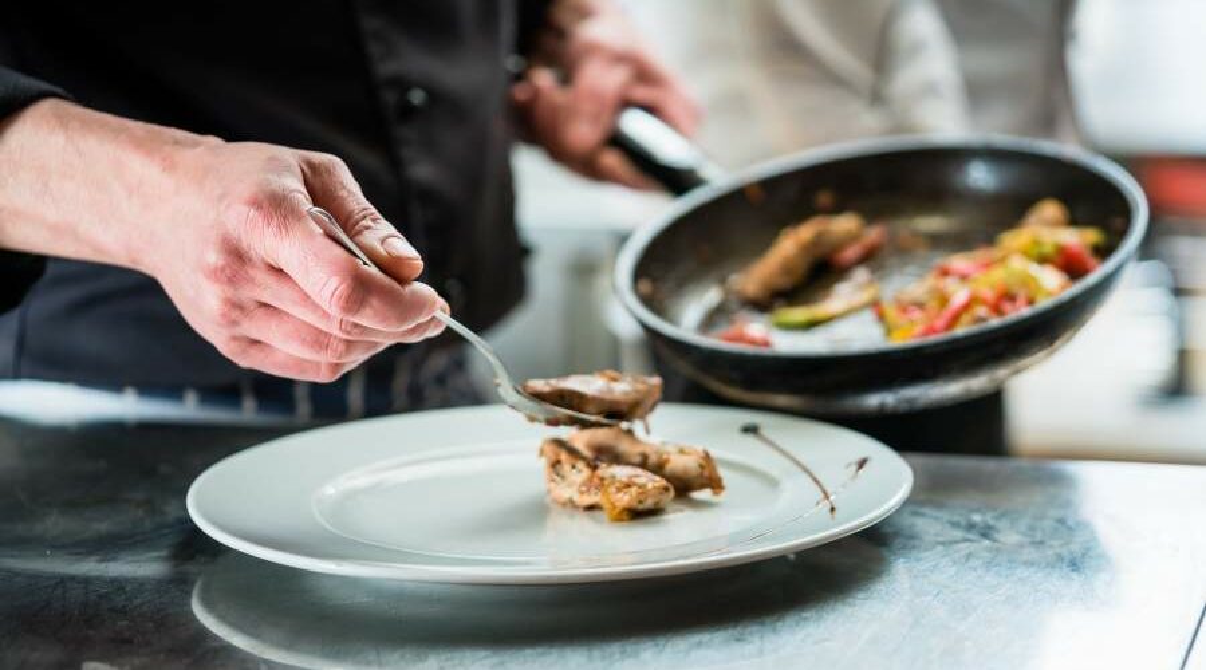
A straight line from the spoon at x=476, y=341 to the black frying pan at x=919, y=231 would be 37.1 cm long.
The depth of the black frying pan at x=919, y=231 is 121.5 cm.
The straight-line distance between the white plate at x=504, y=505 and pixel x=868, y=236 is 35.1 cm.
Straight-line distance, pixel x=611, y=99 to the cooked chicken piece at x=651, y=458: 42.0 cm.
Between pixel x=611, y=99 and the white plate at x=504, y=505, the nearer to the camera turns out to be the white plate at x=504, y=505.
Measured in 3D, the distance from pixel x=519, y=484 to pixel x=307, y=220 is 17.6 cm.
